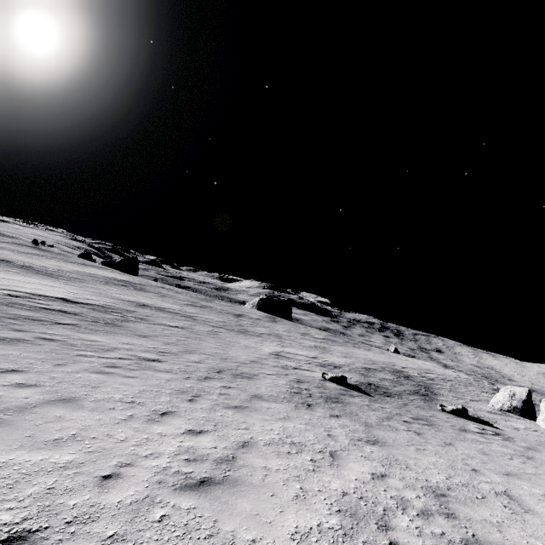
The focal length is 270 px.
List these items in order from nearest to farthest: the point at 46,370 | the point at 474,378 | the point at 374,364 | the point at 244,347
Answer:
the point at 46,370 → the point at 244,347 → the point at 374,364 → the point at 474,378

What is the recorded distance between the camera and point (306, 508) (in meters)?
4.16

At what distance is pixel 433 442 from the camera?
9570mm

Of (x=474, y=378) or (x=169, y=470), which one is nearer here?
(x=169, y=470)

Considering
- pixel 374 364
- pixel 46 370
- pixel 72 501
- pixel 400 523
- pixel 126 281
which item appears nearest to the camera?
pixel 72 501

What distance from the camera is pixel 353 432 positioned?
867 centimetres

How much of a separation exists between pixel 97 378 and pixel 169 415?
2.86m

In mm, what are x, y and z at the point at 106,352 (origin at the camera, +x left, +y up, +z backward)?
(6505, -3127, -10703)

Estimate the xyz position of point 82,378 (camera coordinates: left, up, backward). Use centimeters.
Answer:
(527, -294, -755)

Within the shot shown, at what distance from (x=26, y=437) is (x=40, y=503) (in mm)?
1813

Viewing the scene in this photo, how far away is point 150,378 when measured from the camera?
899cm

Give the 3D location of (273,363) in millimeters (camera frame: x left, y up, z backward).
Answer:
(-82, -5824, -17500)

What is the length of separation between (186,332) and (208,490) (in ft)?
55.1

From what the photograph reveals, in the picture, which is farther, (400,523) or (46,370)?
(46,370)

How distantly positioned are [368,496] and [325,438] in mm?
2555

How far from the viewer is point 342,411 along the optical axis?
10.8 m

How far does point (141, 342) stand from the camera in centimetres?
1368

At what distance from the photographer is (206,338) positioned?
1978 cm

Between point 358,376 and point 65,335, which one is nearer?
point 65,335

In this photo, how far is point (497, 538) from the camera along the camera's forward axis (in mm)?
4477

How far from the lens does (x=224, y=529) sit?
11.2 feet

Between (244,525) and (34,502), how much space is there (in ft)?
8.30

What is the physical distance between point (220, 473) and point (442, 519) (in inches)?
154
